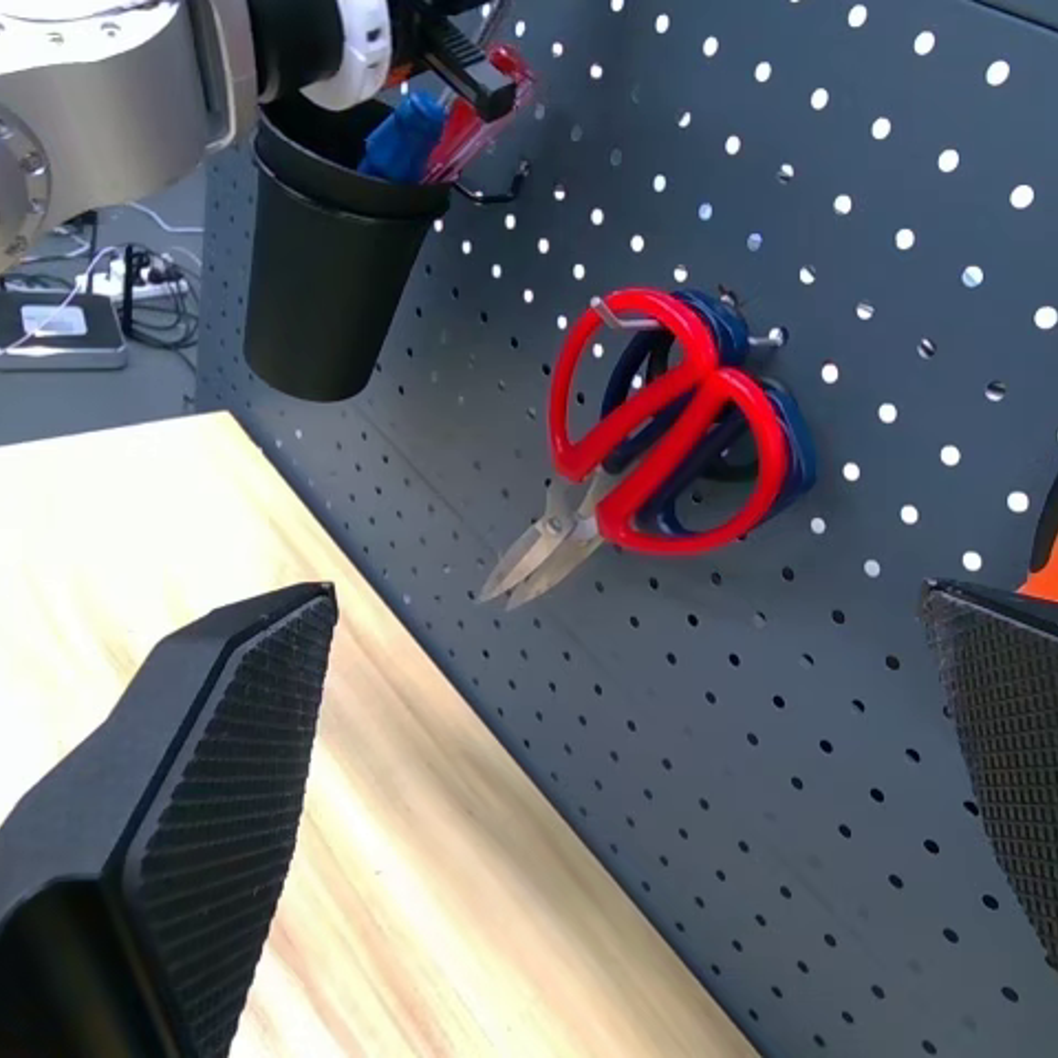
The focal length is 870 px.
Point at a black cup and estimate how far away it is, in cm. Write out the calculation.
Location: (338, 236)
Edges: (255, 245), (418, 254)
Size in the image = √((418 − 255)² + (254 − 245)²) = 163 px
Real size ≈ 6.5 cm
Distance from the camera = focal length × real size ÷ size in the image = 870 × 6.5 ÷ 163 = 34.7 cm
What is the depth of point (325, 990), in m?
0.352
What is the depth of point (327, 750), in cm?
44.0
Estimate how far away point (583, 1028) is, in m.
0.369
